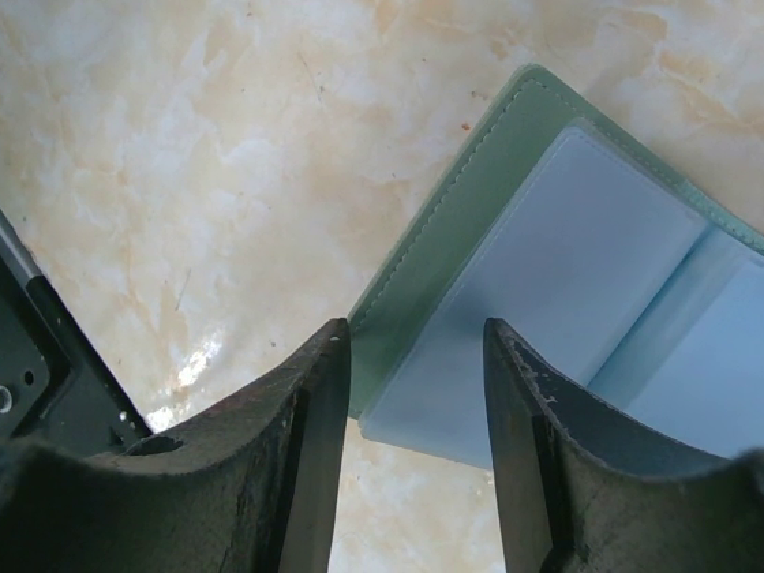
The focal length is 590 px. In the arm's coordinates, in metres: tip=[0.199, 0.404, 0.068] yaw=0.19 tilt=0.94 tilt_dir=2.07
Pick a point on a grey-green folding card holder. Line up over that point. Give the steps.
Grey-green folding card holder: pixel (566, 239)
Going straight down, the gripper lands at: (422, 329)
Offset right in the image ≈ 0.035 m
Offset up in the image ≈ 0.024 m
Image right, in the arm's axes = (cos(yaw), sin(yaw)) = (cos(0.19), sin(0.19)) = (0.982, 0.189)
Image up, in the arm's axes = (-sin(yaw), cos(yaw)) = (-0.189, 0.982)
Move = offset right × image right + offset up × image up = 0.035 × (0.982, 0.189) + 0.024 × (-0.189, 0.982) = (0.030, 0.030) m
Goal = tip + move = (0.199, 0.404) + (0.030, 0.030) = (0.229, 0.434) m
Distance to move = √(0.030² + 0.030²) = 0.042 m
Lined up to begin with (within 0.02 m)? 0.042 ≥ 0.02, so no
